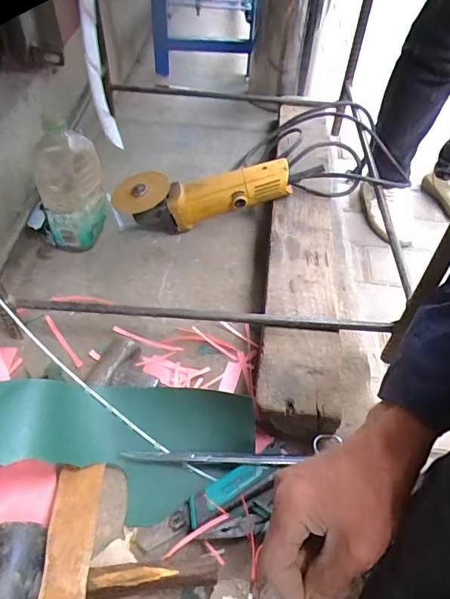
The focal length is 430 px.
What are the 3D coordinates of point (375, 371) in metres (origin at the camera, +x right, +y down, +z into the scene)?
(0.283, 0.135, 0.814)

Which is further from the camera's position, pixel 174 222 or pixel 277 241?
pixel 174 222

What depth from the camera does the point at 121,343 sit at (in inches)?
21.70

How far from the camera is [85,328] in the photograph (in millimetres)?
608

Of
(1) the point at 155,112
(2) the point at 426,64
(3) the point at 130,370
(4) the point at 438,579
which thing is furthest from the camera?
(1) the point at 155,112

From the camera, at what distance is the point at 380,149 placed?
806 millimetres

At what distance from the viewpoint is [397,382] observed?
0.31 meters

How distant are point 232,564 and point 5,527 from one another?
21.8cm

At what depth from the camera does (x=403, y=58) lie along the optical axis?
816 mm

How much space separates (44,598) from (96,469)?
12.4 centimetres

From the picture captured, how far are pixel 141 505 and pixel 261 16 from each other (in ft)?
4.24

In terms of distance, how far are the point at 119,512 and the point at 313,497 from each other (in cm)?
26.8

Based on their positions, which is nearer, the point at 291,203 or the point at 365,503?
the point at 365,503

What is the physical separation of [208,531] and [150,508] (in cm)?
6.8

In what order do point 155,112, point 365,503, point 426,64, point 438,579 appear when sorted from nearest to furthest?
point 438,579 < point 365,503 < point 426,64 < point 155,112

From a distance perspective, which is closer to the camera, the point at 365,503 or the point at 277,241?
the point at 365,503

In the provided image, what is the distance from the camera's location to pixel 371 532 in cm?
26.5

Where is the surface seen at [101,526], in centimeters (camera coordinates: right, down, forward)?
(-12.8, 23.5, 44.8)

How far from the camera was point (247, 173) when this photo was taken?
697mm

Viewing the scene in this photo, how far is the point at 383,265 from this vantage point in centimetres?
101.4

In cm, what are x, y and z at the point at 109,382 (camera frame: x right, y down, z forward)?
(-13.9, 10.0, 51.8)

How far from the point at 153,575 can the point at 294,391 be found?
0.23 meters

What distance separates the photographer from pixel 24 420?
439mm
